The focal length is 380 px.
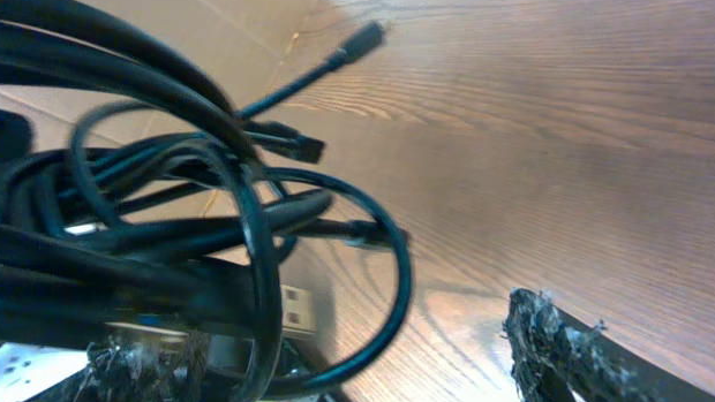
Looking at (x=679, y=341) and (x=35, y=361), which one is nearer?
(x=679, y=341)

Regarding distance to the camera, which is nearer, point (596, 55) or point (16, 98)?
point (596, 55)

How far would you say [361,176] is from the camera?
0.615 m

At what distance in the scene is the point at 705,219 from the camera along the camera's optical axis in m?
0.304

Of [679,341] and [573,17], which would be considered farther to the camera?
[573,17]

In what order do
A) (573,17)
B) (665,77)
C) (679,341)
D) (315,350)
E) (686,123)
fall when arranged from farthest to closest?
(315,350), (573,17), (665,77), (686,123), (679,341)

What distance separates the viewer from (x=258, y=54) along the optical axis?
3.202ft

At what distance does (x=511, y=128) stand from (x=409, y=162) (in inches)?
5.87

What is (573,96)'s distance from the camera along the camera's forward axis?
41.7 centimetres

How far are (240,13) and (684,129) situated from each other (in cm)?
92.2

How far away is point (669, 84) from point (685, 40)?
1.84 inches

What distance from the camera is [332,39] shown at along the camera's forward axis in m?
0.866

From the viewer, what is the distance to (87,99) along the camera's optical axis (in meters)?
0.773

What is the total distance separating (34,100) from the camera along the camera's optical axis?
2.374ft

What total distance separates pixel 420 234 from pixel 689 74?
1.024 feet

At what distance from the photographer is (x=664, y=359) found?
0.291 metres

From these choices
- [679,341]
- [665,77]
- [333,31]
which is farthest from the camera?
[333,31]

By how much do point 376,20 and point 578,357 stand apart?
0.800 m

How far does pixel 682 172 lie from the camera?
1.065ft

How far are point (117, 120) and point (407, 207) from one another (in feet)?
2.315

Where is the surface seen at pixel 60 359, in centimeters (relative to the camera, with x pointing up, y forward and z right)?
(-17.2, 39.5, -32.0)

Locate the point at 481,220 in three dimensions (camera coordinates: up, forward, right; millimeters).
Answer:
(-23, 439, 145)

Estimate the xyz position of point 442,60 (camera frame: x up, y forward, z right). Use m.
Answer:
(0.220, 0.584, 0.132)
